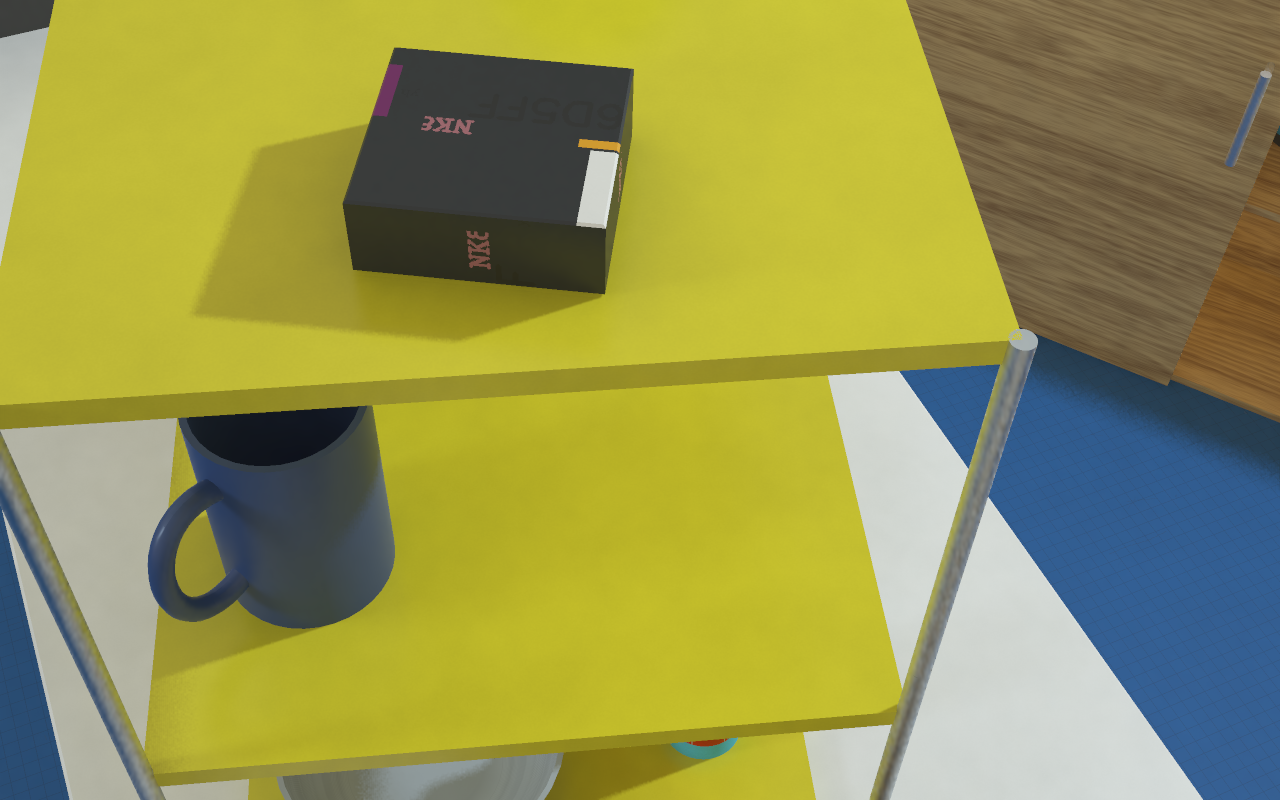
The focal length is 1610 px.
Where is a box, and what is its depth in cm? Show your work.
Location: (492, 171)
Endpoints: (358, 156), (623, 182)
Apparent span = √((623 − 358)² + (182 − 156)²) = 266 px
Real span ≈ 8.0 cm
Distance from the camera = focal length × real span / apparent span = 1610 × 8.0 / 266 = 48.4 cm
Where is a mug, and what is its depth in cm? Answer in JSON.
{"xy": [282, 517], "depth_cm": 60.8}
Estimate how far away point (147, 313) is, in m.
0.476
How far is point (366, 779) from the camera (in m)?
0.865
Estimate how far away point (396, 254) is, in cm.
48.1
